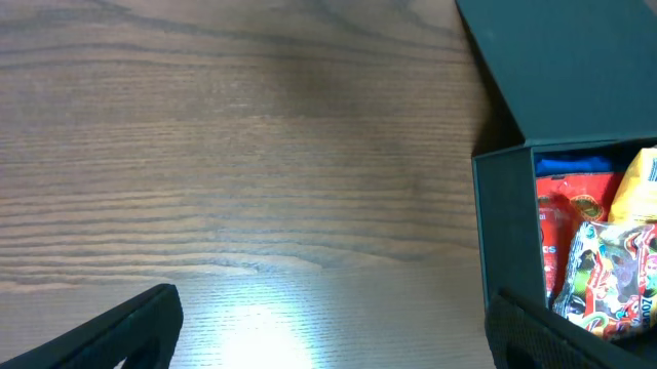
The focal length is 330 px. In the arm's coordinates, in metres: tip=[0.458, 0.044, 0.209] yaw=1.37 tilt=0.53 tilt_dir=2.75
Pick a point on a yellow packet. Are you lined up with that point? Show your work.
Yellow packet: pixel (634, 200)
Spot straight below the gripper: (304, 235)
Offset right in the image ≈ 0.271 m
Offset up in the image ≈ 0.034 m
Image right, in the arm's axes = (cos(yaw), sin(yaw)) = (cos(1.37), sin(1.37)) = (0.199, 0.980)
Image up, in the arm's axes = (-sin(yaw), cos(yaw)) = (-0.980, 0.199)
Move = offset right × image right + offset up × image up = 0.271 × (0.199, 0.980) + 0.034 × (-0.980, 0.199) = (0.021, 0.272) m
New position = tip + move = (0.458, 0.044) + (0.021, 0.272) = (0.479, 0.316) m
Length of the move = √(0.021² + 0.272²) = 0.273 m
Lined up (within 0.02 m)? 0.273 ≥ 0.02, so no
